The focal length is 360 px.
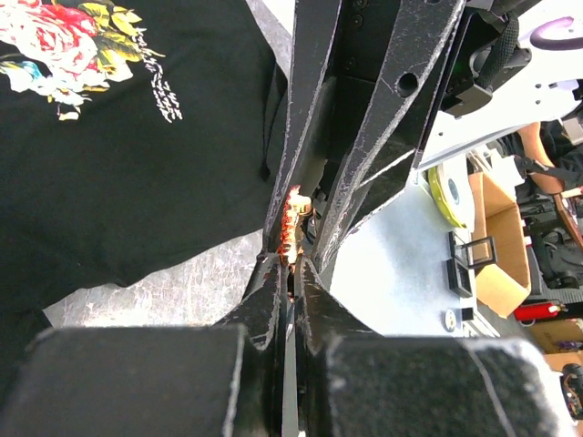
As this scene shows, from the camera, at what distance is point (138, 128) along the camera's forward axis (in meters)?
0.354

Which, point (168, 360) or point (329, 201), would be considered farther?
point (329, 201)

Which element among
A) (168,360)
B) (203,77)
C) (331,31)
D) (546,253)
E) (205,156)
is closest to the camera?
(168,360)

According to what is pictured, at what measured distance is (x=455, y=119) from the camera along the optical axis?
0.417 metres

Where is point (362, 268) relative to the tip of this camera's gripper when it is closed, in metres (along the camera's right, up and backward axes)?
(0.105, -0.057, -0.410)

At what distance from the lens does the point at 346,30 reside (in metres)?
0.153

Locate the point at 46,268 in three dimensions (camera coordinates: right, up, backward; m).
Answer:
(-0.177, -0.034, -0.250)

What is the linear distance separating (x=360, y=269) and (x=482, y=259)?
1.633 feet

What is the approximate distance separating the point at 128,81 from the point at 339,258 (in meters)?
0.347

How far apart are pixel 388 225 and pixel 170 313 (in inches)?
17.76

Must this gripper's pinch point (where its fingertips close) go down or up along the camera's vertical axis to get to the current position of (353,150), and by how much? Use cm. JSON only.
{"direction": "up", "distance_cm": 4.6}

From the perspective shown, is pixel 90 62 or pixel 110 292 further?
pixel 90 62

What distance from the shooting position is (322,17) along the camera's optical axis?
0.465 feet

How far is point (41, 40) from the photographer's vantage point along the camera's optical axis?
31.5 centimetres

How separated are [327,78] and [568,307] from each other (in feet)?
13.999

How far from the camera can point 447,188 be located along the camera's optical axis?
33.67 inches

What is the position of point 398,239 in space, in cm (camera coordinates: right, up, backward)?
(19.2, -3.7, -67.2)

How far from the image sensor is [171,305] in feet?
1.069

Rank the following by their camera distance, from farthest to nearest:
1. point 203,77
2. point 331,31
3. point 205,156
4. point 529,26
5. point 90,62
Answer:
point 203,77 → point 205,156 → point 90,62 → point 529,26 → point 331,31

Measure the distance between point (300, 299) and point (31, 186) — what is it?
270mm

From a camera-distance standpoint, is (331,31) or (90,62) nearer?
(331,31)

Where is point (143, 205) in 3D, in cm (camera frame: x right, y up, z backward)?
(-14.4, 1.4, -33.3)

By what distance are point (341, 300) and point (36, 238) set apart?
0.361m

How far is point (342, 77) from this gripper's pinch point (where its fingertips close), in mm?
87

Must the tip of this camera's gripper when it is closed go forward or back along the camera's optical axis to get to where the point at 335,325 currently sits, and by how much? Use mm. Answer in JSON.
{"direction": "back", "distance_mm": 68}

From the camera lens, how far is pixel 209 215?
1.257 feet

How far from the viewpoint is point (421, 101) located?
0.158 m
